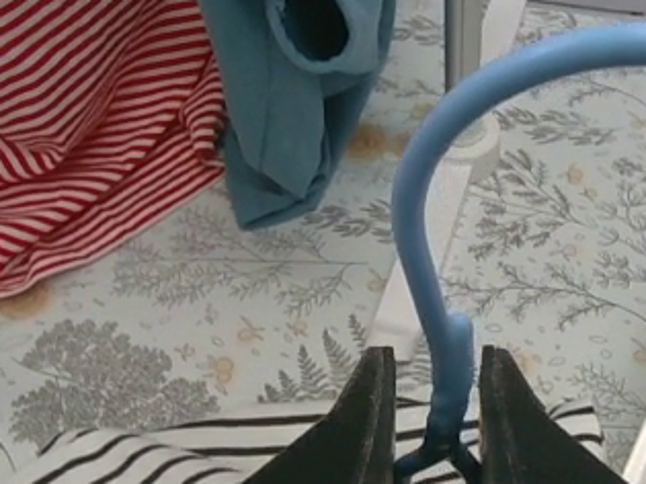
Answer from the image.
Query: So how far away from us is the point at (357, 167) in this picture? A rough figure will do.
Result: About 59cm from the camera.
Query: Camera-to-point at (542, 126) range? A rough figure will do.
Result: 60cm or so.
Query: What's farther from the viewpoint: the point at (634, 353) or the point at (179, 222)?
Result: the point at (179, 222)
Query: What's the camera depth reading for the point at (11, 329)? A rough figure will do.
Result: About 54cm.
Query: What's the z-distance of the point at (238, 185) from the camera? A rough figure will do.
Result: Close to 58cm.
Query: Taking depth into account, what's the distance between the point at (11, 329) and the point at (238, 185)? A rough figure will do.
Result: Straight line: 17cm.
Query: Give me the depth of the point at (374, 76). A rough figure will do.
Result: Somewhere near 63cm.
Query: Kindly provide the distance between the point at (542, 126) and the point at (179, 222). A rough figure will do.
Result: Close to 28cm.
